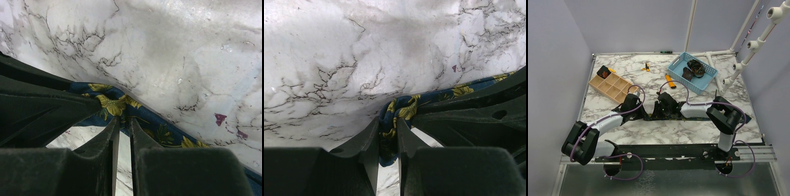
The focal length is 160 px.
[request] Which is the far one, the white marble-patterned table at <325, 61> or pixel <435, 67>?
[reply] pixel <435, 67>
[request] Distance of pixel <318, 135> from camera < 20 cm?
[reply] Yes.
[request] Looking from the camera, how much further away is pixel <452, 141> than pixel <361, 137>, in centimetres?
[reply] 5.7
